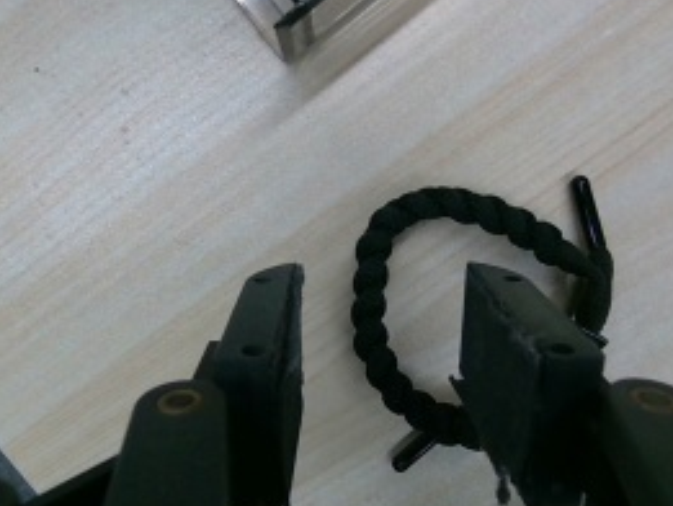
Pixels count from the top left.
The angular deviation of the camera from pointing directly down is 7°.
